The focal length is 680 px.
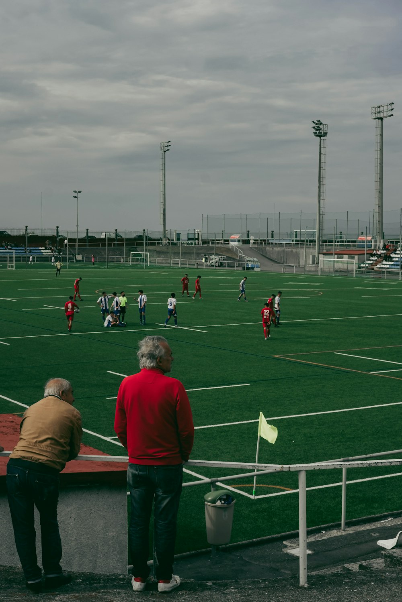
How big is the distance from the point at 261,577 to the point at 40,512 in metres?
3.12

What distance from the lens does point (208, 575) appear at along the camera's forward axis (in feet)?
24.8

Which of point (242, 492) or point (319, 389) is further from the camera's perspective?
point (319, 389)

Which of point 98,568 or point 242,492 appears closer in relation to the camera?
point 98,568

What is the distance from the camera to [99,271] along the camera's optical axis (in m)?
78.9

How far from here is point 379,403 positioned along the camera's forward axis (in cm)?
1709

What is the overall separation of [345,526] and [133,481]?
470 centimetres

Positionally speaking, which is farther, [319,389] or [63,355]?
[63,355]

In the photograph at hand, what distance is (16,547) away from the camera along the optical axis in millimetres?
5348

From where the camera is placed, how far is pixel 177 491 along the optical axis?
547 centimetres

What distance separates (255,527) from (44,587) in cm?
481

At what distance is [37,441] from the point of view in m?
5.36

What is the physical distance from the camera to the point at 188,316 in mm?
36125

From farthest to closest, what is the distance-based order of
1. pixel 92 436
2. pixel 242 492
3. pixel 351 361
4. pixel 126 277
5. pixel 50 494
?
pixel 126 277 → pixel 351 361 → pixel 92 436 → pixel 242 492 → pixel 50 494

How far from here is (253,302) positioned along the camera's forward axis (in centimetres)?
4391

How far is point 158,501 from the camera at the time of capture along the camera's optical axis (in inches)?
214

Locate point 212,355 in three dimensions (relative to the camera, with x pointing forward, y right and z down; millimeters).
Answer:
(24281, 426, 1956)

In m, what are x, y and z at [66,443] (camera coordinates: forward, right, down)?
(5.43, -1.08, 1.15)

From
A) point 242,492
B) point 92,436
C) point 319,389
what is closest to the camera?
point 242,492

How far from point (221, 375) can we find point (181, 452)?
1510cm

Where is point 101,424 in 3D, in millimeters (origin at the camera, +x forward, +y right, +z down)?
(14625, -2152, 2674)

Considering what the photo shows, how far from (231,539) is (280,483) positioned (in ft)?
8.55

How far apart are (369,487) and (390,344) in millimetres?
17138
